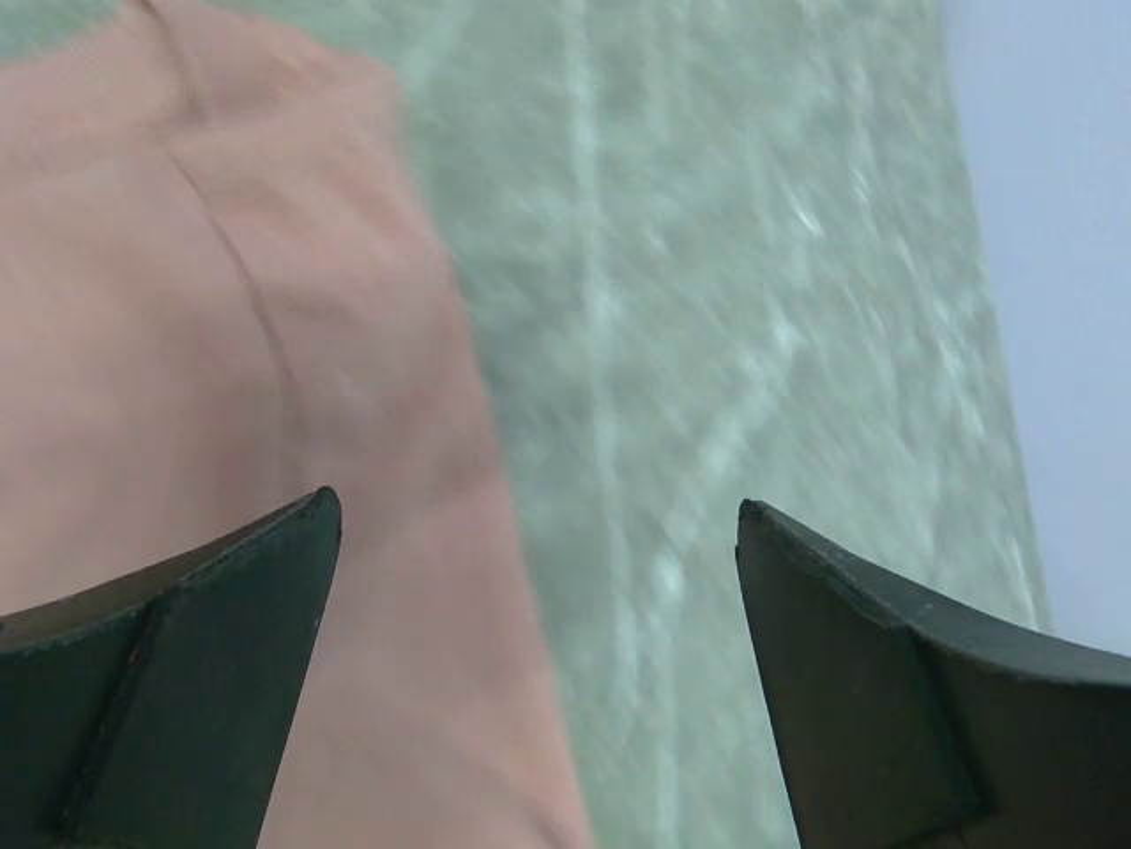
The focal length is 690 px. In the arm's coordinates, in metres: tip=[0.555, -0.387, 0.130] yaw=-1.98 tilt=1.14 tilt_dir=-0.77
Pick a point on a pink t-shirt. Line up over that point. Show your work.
Pink t-shirt: at (195, 354)
Spot straight below the gripper: (371, 513)
Offset right in the picture ≈ -0.055 m
Offset up in the picture ≈ 0.044 m
Picture right, in the arm's axes = (cos(yaw), sin(yaw)) = (cos(-1.98), sin(-1.98)) = (-0.398, -0.917)
Picture up, in the arm's axes = (-sin(yaw), cos(yaw)) = (0.917, -0.398)
Move = offset right · picture right + offset up · picture up = -0.055 · (-0.398, -0.917) + 0.044 · (0.917, -0.398) = (0.062, 0.033) m
New position = tip + move = (0.555, -0.387) + (0.062, 0.033) = (0.617, -0.354) m
Distance to move = √(0.062² + 0.033²) = 0.070 m
Lined up before the move (within 0.02 m)? 0.070 ≥ 0.02, so no
